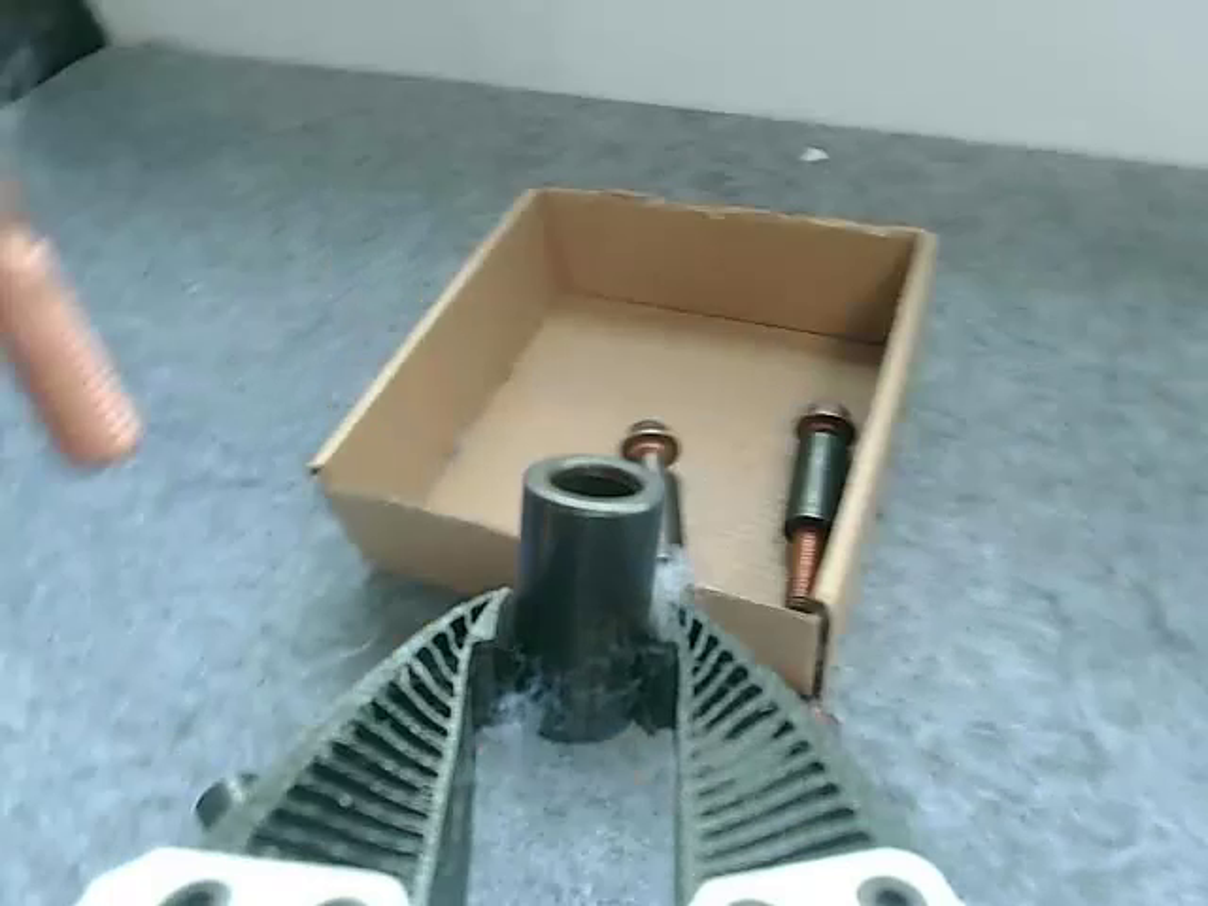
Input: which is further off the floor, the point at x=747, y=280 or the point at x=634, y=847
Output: The point at x=747, y=280.
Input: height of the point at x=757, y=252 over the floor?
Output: 3.6 cm.
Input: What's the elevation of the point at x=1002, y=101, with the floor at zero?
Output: 2.0 cm.
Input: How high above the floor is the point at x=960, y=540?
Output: 0.0 cm.
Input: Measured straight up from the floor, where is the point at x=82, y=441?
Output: 15.8 cm.
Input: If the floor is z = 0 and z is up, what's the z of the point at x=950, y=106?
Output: 1.5 cm.
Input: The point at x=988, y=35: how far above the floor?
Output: 4.8 cm.
